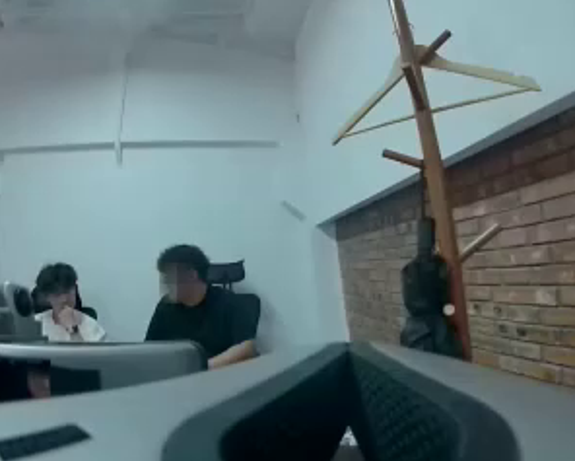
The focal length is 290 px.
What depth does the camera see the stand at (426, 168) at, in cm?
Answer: 46.5 centimeters
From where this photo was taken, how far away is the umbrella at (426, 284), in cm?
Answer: 43.0 centimeters
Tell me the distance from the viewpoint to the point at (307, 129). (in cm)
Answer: 218.2 centimeters
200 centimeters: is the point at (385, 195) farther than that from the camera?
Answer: no
